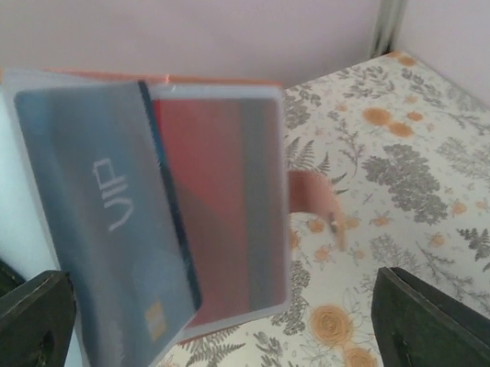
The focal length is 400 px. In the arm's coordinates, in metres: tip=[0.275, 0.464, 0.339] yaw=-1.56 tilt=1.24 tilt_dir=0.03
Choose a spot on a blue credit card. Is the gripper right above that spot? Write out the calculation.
Blue credit card: pixel (96, 156)
Going straight down, the gripper lands: below the image
Gap right in the image ≈ -0.031 m
Gap up in the image ≈ 0.024 m
Image right, in the arm's axes = (cos(yaw), sin(yaw)) = (cos(-1.56), sin(-1.56)) = (0.011, -1.000)
Image up, in the arm's axes = (-sin(yaw), cos(yaw)) = (1.000, 0.011)
Move = gap right × image right + gap up × image up = -0.031 × (0.011, -1.000) + 0.024 × (1.000, 0.011) = (0.024, 0.031) m
Target = tip + move = (0.275, 0.464) + (0.024, 0.031) = (0.299, 0.495) m
Distance to move = √(0.024² + 0.031²) = 0.039 m
Lined up (within 0.02 m)? 0.039 ≥ 0.02, so no
